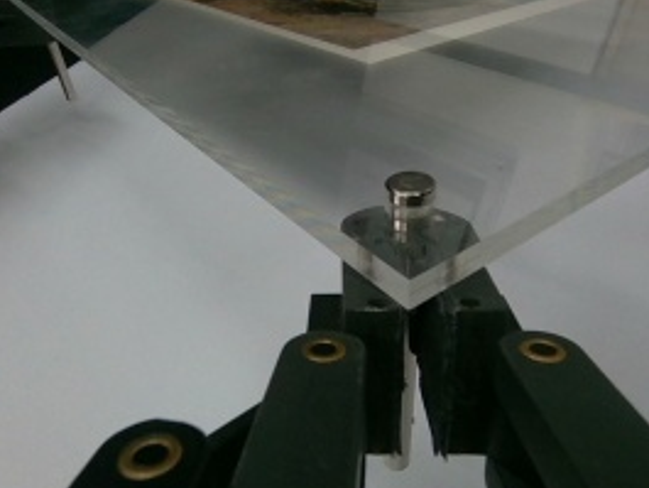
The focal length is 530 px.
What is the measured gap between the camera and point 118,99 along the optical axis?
0.34 m

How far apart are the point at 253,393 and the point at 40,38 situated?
247 millimetres

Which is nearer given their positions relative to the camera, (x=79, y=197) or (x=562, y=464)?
(x=562, y=464)

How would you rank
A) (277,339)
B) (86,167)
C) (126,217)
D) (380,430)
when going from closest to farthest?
1. (380,430)
2. (277,339)
3. (126,217)
4. (86,167)

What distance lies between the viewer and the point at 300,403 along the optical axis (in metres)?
0.06

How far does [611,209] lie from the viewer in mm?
167

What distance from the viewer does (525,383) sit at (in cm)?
6.2

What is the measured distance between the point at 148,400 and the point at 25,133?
25.3cm

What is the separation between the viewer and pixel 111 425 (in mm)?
176

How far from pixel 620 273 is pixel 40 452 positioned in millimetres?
189

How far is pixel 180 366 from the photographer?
0.600 feet

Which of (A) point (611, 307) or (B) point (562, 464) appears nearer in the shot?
(B) point (562, 464)

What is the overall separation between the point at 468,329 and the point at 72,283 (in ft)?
0.67

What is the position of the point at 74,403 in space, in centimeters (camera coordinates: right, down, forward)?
(-8.5, 5.4, 18.7)

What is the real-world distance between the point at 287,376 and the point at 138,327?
0.489 ft

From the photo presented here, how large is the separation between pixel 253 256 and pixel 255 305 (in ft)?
0.08

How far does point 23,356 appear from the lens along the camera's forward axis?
0.21 m

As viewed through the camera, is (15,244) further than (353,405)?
Yes

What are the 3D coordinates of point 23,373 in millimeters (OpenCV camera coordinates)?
(-111, 48, 204)

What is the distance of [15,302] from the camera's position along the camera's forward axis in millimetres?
235

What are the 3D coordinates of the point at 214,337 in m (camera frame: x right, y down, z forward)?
(-0.038, 0.032, 0.187)

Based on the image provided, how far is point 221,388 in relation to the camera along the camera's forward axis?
0.562 feet

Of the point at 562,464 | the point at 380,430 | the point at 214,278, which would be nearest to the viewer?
the point at 562,464
